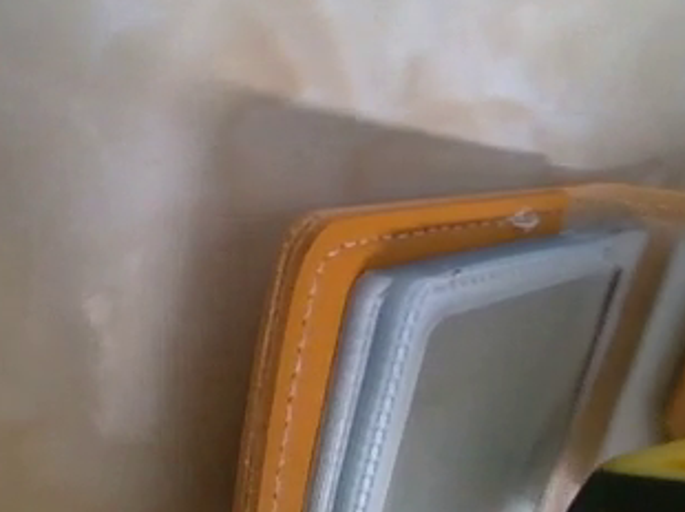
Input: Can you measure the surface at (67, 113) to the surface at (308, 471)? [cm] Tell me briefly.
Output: My estimate is 4.8 cm.
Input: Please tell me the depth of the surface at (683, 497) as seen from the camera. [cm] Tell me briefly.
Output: That's 13.3 cm.
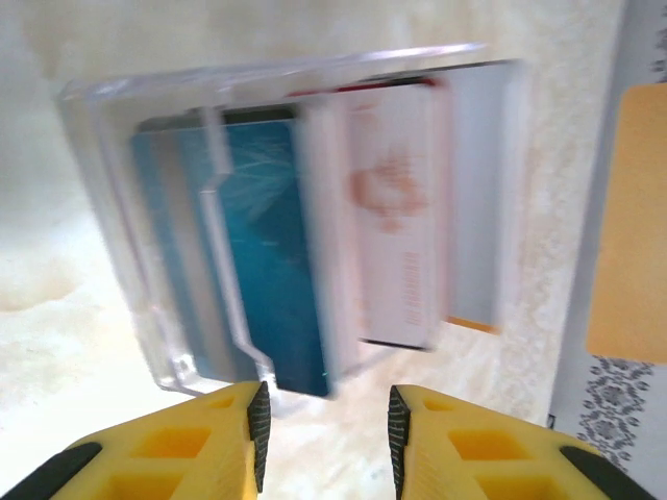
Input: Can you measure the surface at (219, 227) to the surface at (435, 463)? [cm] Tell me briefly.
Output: My estimate is 8.1 cm.
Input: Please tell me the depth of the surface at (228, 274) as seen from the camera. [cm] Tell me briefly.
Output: That's 11.8 cm.
